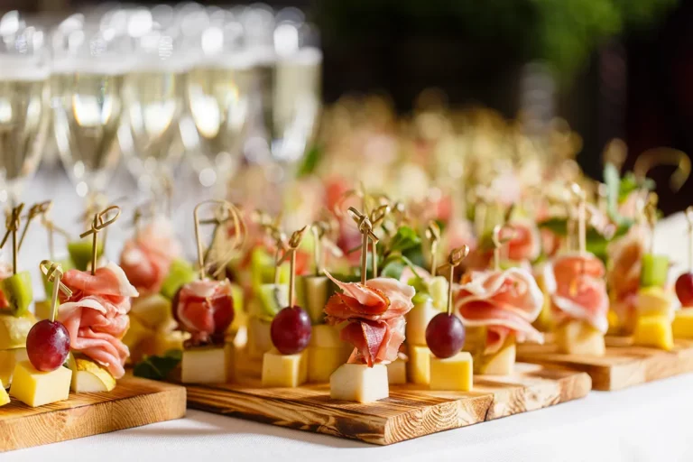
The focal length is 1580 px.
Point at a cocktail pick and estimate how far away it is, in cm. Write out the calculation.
Position in the image: (292, 261)
Opposite edges: (289, 304), (296, 230)
Span in pixels = sqrt((296 - 289)**2 + (304 - 230)**2) = 74 px
Physical span ~ 3.9 cm
Depth = focal length * physical span / span in pixels = 1580 * 3.9 / 74 = 83.3 cm
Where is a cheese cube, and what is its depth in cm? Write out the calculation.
Position in the image: (40, 384)
Opposite edges: (12, 383), (69, 385)
Span in pixels = sqrt((69 - 12)**2 + (385 - 383)**2) = 57 px
Physical span ~ 2.8 cm
Depth = focal length * physical span / span in pixels = 1580 * 2.8 / 57 = 77.6 cm
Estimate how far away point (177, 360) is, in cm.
87.0
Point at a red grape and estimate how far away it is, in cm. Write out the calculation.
Position in the image: (48, 345)
Opposite edges: (44, 371), (50, 321)
Span in pixels = sqrt((50 - 44)**2 + (371 - 321)**2) = 50 px
Physical span ~ 2.4 cm
Depth = focal length * physical span / span in pixels = 1580 * 2.4 / 50 = 75.8 cm
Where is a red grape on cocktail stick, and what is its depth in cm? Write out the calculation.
Position in the image: (291, 315)
Opposite edges: (290, 354), (294, 232)
Span in pixels = sqrt((294 - 290)**2 + (354 - 232)**2) = 122 px
Physical span ~ 6.4 cm
Depth = focal length * physical span / span in pixels = 1580 * 6.4 / 122 = 82.9 cm
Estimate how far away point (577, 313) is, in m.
0.908
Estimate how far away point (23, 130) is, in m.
0.941
